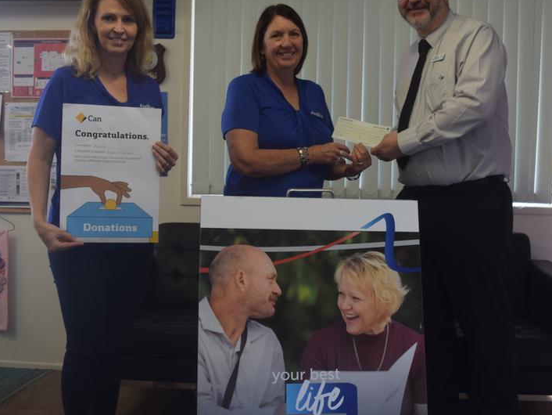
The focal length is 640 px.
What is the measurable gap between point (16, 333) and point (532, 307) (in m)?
2.69

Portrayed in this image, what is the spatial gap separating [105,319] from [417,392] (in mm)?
969

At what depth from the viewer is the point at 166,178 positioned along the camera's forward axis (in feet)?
11.3

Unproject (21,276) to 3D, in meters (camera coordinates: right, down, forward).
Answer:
(-1.40, 0.38, 3.51)

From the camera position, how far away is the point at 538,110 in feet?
10.9

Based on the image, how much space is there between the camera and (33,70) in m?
3.43

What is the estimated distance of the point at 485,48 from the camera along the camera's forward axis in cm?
213

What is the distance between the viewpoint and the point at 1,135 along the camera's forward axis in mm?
3451

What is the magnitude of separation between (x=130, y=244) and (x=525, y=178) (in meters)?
2.23

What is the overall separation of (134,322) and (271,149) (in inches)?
45.6

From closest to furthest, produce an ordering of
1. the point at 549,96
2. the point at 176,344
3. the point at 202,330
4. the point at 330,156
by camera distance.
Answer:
the point at 202,330 → the point at 330,156 → the point at 176,344 → the point at 549,96

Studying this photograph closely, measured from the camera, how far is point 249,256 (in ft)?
5.31

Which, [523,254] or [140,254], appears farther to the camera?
[523,254]

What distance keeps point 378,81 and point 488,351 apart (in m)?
1.65

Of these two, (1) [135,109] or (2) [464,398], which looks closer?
(1) [135,109]

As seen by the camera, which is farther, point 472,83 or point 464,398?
point 464,398

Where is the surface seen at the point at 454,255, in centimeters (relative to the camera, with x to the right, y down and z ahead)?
(62, 17, 220)

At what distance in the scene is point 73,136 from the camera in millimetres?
1803

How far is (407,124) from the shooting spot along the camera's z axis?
7.54 feet

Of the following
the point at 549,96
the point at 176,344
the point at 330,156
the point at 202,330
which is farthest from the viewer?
the point at 549,96

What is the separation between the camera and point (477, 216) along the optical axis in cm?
218

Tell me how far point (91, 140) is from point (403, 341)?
1021 millimetres

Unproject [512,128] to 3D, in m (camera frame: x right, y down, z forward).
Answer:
(1.24, -0.41, 3.32)
